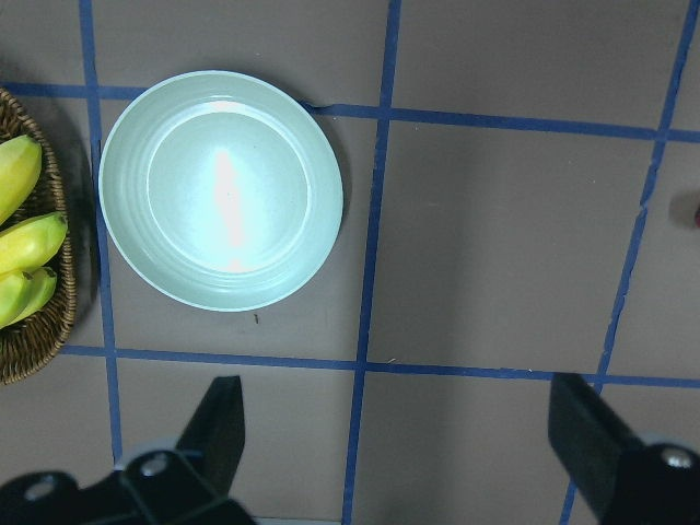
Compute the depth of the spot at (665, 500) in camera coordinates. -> around 3.3 in
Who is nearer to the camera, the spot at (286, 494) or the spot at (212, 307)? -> the spot at (212, 307)
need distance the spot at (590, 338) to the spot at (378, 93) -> around 12.0 in
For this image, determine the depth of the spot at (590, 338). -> around 19.5 in
